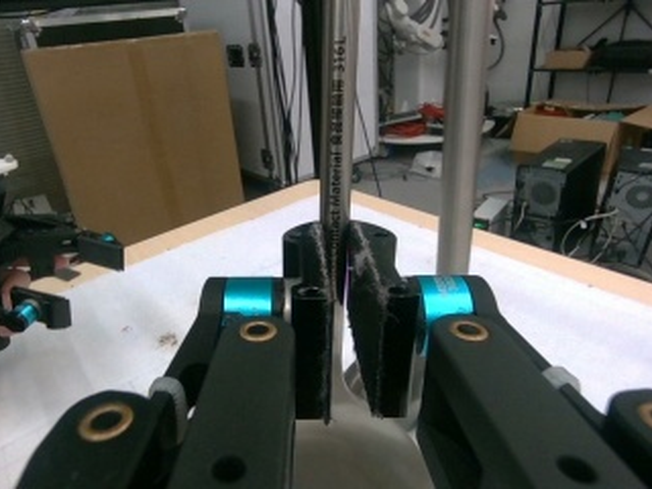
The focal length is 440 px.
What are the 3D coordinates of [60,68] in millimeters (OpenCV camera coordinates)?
(-948, -629, 1494)

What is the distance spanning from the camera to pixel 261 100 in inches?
82.06

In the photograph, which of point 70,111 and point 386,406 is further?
point 70,111

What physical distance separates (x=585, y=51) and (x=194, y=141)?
225.2 centimetres

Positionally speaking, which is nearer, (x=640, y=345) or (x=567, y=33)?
(x=640, y=345)

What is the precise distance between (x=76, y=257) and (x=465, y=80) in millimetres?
314

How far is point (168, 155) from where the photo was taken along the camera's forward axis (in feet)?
5.978

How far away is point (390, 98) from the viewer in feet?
10.331

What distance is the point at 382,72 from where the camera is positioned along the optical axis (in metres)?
3.045

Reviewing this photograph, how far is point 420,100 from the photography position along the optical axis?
10.016ft

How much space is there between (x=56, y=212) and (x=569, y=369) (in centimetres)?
249.2

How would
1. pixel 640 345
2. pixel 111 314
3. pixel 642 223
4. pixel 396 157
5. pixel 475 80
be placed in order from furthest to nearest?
pixel 396 157 → pixel 642 223 → pixel 111 314 → pixel 640 345 → pixel 475 80

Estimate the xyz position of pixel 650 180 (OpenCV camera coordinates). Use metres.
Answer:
(1.024, -0.204, 1.485)

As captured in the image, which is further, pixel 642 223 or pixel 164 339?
pixel 642 223

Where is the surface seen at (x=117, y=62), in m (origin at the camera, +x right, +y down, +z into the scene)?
(-0.781, -0.683, 1.587)

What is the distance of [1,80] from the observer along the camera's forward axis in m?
1.928

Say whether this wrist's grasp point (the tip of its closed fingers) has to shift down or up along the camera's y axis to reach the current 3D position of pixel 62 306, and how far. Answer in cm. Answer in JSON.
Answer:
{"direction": "down", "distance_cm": 3.5}

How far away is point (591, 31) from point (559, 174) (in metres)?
1.993

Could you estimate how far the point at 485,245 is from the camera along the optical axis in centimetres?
51.6

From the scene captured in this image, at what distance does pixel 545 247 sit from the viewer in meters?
1.658

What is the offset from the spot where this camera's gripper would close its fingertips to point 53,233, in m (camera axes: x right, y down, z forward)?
(-0.215, -0.015, 0.221)

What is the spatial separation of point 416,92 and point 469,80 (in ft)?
9.880

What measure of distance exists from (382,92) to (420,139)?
510 mm

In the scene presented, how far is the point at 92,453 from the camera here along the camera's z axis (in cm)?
4.6

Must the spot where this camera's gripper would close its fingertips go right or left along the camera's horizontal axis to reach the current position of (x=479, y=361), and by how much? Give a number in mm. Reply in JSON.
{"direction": "right", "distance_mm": 22}

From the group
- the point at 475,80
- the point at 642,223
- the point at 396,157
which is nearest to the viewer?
the point at 475,80

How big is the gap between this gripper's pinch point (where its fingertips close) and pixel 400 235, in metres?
0.453
